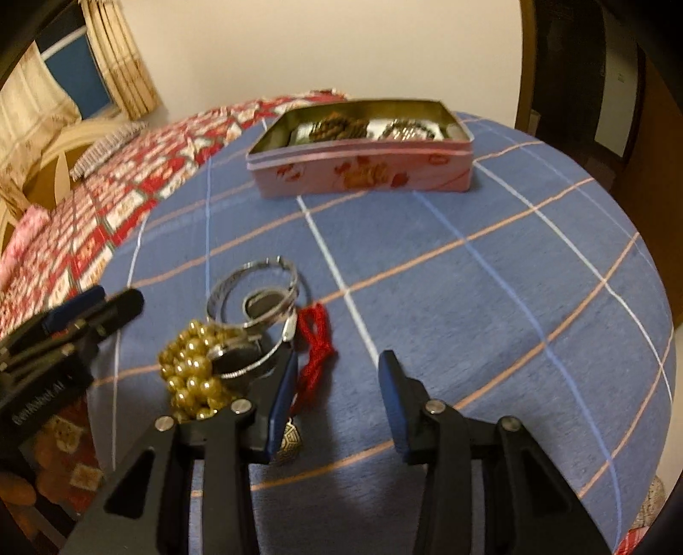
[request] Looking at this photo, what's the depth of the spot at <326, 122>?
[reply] The depth is 229mm.
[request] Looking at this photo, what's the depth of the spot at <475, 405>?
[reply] The depth is 104mm.
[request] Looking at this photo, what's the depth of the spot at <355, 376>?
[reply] The depth is 126mm.
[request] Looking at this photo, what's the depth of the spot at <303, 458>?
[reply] The depth is 105mm.
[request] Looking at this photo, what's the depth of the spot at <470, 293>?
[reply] The depth is 140mm.
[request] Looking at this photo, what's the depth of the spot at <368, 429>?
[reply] The depth is 109mm.
